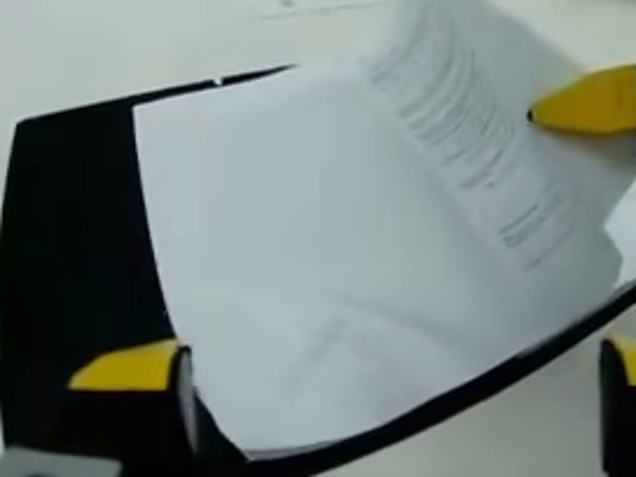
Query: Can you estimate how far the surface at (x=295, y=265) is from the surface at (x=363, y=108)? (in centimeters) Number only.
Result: 15.5
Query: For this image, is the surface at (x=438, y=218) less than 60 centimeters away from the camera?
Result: yes
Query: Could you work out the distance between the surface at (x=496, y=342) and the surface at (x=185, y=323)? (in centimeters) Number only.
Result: 16.2
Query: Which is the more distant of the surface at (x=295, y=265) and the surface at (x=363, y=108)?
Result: surface at (x=363, y=108)
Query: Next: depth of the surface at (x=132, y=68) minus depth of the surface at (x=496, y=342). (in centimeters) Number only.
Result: 17.4
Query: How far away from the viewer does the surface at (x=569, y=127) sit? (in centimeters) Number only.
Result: 17.8
